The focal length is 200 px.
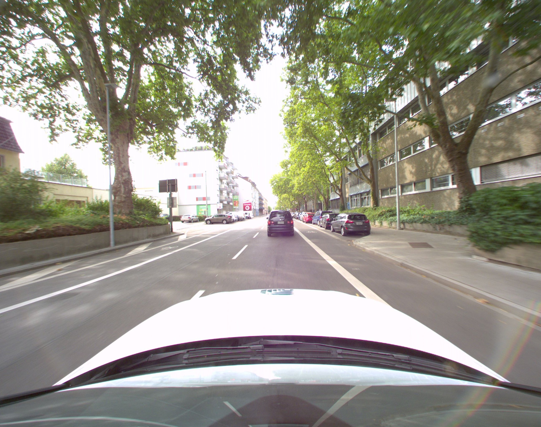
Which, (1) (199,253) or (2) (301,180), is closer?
(1) (199,253)

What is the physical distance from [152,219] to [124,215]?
77.2 inches

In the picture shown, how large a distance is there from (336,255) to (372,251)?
1460 mm

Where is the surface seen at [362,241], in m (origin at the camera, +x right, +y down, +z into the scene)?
(4.19, 1.38, 9.65)

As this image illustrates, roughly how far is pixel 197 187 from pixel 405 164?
1644 inches

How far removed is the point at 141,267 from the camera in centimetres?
650

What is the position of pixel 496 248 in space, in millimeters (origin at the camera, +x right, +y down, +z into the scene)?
(5334, 862, 4872)

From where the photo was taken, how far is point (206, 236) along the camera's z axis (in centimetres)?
1509

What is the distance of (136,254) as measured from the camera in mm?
8981

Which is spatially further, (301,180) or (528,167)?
(301,180)

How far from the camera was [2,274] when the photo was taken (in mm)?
6303

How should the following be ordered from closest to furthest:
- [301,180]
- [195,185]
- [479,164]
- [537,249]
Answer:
[537,249] < [479,164] < [301,180] < [195,185]

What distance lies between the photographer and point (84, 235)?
9.62 meters

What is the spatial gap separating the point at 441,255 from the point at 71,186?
33877 mm

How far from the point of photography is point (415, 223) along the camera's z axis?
12.2 meters

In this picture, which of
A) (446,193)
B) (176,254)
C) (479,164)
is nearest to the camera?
(176,254)

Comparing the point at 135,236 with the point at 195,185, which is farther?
the point at 195,185

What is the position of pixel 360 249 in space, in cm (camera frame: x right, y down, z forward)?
(353, 151, 827)

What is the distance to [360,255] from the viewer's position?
718 centimetres

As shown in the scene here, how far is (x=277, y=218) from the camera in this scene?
40.9 ft

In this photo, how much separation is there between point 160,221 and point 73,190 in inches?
647

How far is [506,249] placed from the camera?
4661mm

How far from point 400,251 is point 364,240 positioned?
2978mm
